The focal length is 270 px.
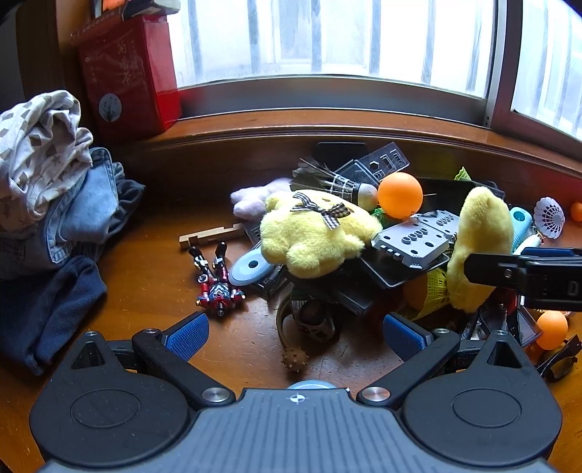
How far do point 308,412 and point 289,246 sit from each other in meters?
0.126

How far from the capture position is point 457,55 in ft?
1.310

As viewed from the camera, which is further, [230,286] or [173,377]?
[230,286]

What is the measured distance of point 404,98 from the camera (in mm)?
392

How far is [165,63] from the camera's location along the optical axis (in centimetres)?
31.0

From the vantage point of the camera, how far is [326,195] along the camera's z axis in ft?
0.717

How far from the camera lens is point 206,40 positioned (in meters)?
0.403

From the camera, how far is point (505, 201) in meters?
0.359

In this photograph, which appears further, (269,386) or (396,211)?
(396,211)

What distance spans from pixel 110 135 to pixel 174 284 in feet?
0.913

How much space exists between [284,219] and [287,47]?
44.8 cm

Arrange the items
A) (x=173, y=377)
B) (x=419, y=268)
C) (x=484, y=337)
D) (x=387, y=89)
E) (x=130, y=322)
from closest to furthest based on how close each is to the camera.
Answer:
1. (x=173, y=377)
2. (x=419, y=268)
3. (x=484, y=337)
4. (x=130, y=322)
5. (x=387, y=89)

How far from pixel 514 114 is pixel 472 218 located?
406mm

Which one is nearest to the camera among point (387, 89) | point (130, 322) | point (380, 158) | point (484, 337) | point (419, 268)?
point (419, 268)

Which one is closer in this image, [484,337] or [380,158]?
[484,337]

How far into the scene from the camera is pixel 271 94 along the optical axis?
0.398 metres

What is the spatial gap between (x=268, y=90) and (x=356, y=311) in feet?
1.255

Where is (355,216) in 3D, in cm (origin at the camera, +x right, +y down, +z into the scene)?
(4.3, -2.5, 20.3)

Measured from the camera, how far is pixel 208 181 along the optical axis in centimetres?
35.2

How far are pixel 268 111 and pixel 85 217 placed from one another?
29.6cm

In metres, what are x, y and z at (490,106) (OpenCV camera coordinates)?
(0.353, -0.264, 0.356)

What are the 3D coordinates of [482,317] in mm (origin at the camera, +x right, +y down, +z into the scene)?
(169, 62, 204)

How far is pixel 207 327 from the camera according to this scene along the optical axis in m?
0.130
